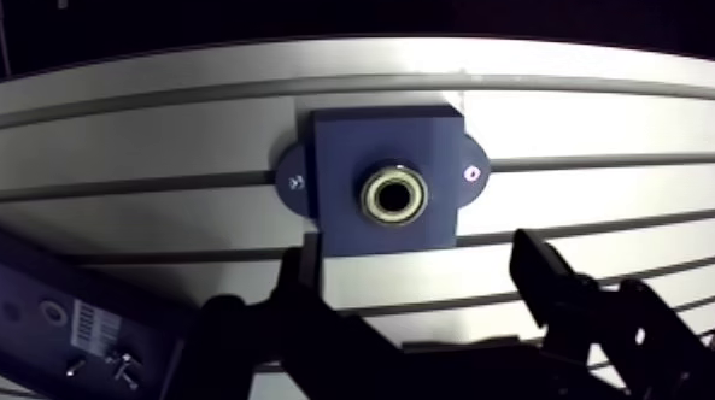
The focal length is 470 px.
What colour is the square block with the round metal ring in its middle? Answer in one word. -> Blue
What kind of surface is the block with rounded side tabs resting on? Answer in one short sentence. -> It is resting on a pale surface with long dark grooves running across it.
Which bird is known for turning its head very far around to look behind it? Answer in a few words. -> The owl
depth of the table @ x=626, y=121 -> 25.8 centimetres.
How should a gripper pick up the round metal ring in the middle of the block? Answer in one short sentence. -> Grip it evenly by its outer rim and pull it straight out without tilting it.
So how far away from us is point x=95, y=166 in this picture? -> 23.8 centimetres.
